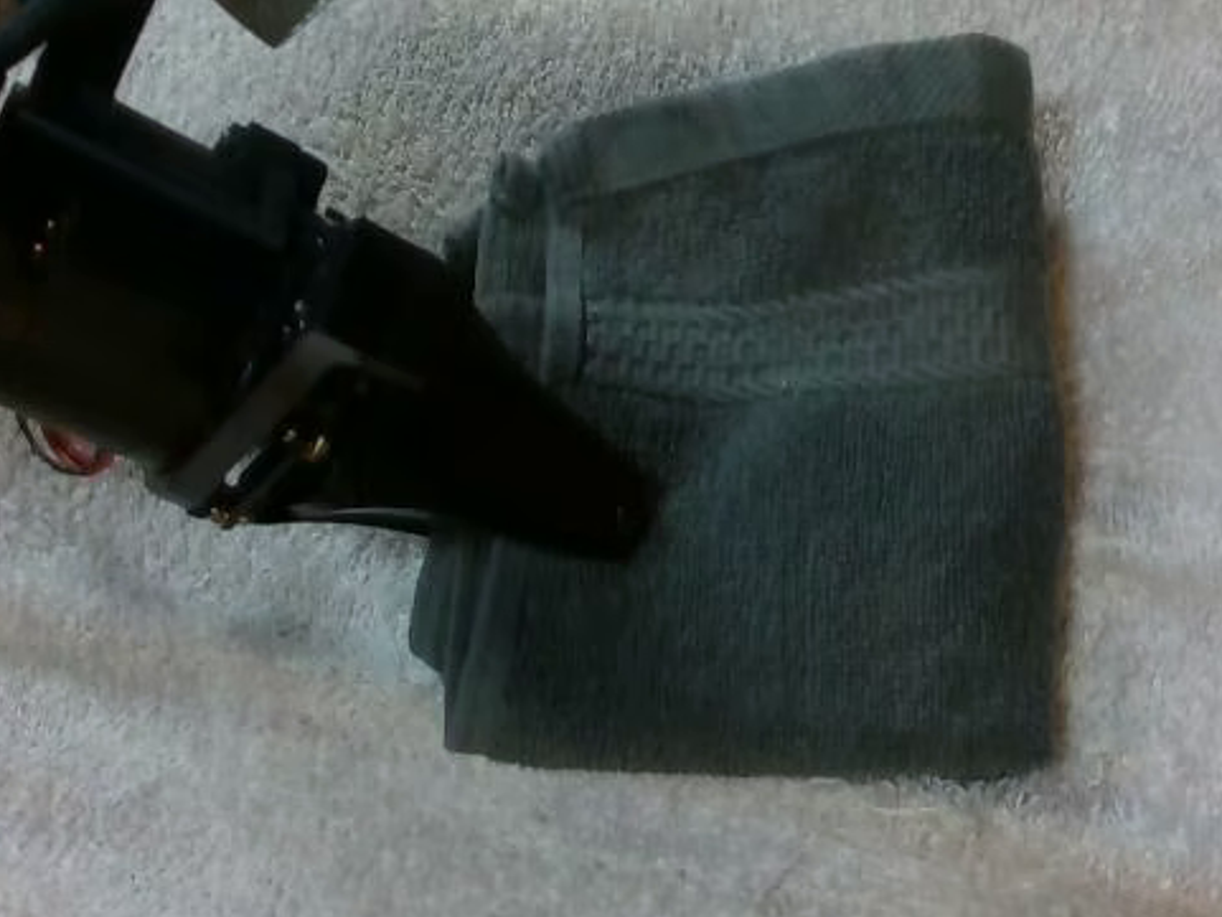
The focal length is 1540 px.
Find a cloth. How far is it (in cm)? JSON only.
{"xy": [776, 280], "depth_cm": 37.5}
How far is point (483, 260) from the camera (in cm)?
39.5
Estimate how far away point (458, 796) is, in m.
0.375
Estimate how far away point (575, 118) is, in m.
0.424
